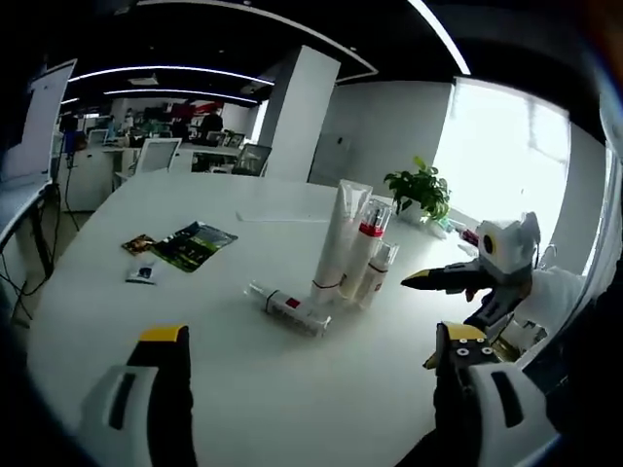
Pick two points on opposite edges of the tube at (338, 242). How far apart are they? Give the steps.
Physical span: about 3.7 cm
Edge pixels: (325, 238), (350, 247)
Span in the image = sqrt((350 - 325)^2 + (247 - 238)^2) = 27 px
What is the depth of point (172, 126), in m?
3.111
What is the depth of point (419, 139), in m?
2.284
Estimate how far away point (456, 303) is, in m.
0.388
